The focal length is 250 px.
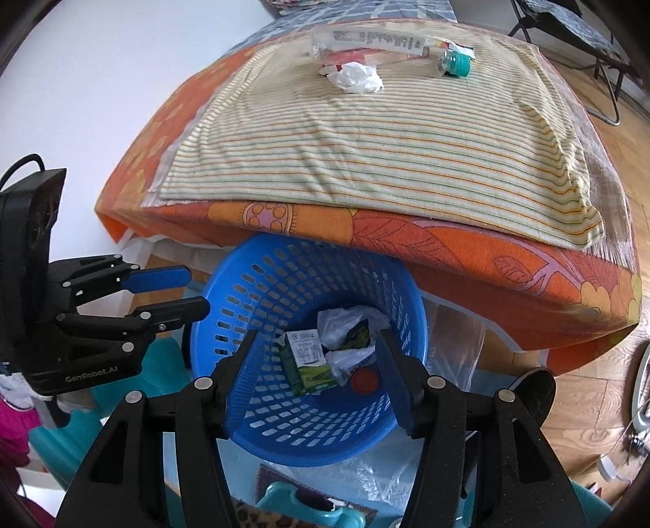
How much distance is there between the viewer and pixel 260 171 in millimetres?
232

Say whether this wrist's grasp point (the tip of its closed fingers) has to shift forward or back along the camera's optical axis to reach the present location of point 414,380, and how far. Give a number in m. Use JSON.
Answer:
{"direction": "back", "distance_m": 0.051}

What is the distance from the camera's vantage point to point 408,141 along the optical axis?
0.186 metres

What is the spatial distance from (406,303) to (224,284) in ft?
0.680

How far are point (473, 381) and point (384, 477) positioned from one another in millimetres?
228

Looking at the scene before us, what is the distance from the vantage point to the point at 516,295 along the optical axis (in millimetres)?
170

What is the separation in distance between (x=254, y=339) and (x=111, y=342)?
3.20 inches

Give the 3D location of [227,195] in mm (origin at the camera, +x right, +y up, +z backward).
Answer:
(-94, 75, -234)

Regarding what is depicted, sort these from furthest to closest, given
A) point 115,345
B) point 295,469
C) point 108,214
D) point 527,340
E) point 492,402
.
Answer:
1. point 108,214
2. point 295,469
3. point 527,340
4. point 115,345
5. point 492,402

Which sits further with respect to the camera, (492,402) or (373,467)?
(373,467)

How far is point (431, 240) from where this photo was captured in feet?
0.525

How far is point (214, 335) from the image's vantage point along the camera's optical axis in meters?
0.281

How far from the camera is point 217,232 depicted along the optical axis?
347 millimetres

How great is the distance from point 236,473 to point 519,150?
728mm

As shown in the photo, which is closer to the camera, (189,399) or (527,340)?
(189,399)

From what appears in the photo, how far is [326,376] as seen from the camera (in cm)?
37.5

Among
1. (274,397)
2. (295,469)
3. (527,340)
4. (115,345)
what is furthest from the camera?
(295,469)

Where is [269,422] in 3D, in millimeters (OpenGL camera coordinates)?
(-60, -180, -251)

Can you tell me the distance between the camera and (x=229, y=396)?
2.77 inches

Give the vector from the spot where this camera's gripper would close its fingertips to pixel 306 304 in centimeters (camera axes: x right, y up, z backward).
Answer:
(-2.4, -2.4, -30.5)

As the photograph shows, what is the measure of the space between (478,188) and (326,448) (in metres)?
0.251

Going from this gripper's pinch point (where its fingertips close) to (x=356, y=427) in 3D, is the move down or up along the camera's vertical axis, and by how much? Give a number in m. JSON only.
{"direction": "down", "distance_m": 0.126}

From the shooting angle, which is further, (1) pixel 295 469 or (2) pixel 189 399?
(1) pixel 295 469

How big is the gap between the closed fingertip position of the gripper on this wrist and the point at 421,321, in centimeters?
9.8

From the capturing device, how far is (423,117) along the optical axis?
0.619ft

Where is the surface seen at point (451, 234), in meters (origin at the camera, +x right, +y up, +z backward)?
(0.091, 0.025, -0.156)

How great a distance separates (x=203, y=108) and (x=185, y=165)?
0.601 ft
